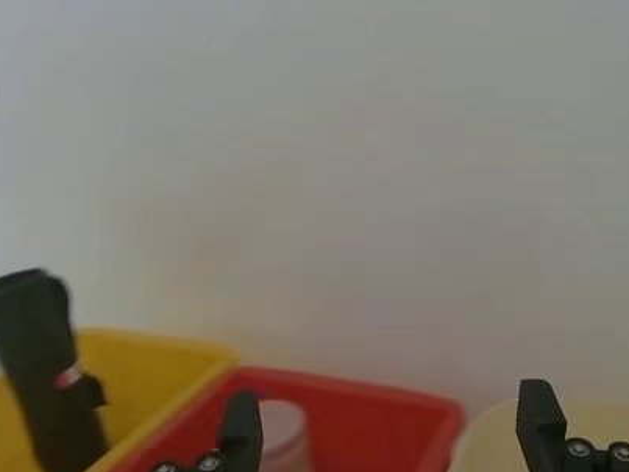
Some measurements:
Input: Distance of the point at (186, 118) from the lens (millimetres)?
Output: 480 mm
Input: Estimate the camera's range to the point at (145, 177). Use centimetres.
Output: 52.2 cm
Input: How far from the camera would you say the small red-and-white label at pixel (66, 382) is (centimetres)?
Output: 41.4 cm
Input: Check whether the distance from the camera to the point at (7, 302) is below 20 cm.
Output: no
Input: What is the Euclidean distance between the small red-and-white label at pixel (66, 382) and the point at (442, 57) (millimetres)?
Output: 317 mm
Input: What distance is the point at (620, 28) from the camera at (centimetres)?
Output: 31.2 cm
